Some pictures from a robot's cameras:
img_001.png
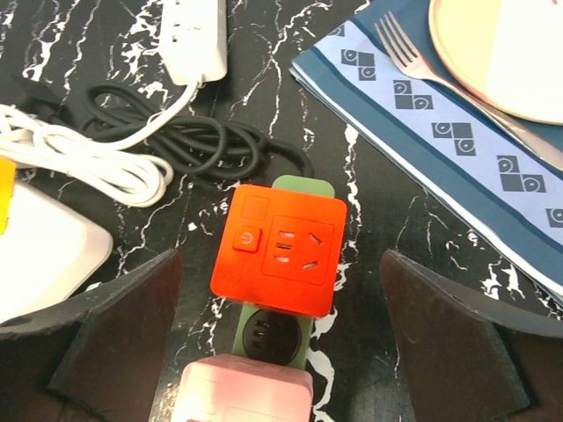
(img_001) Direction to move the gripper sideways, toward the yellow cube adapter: left.
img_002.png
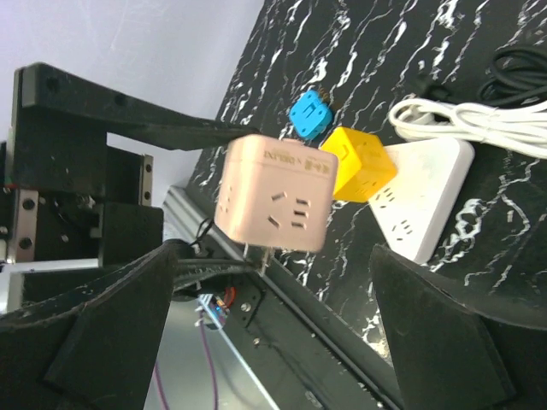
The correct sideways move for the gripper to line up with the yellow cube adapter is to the right.
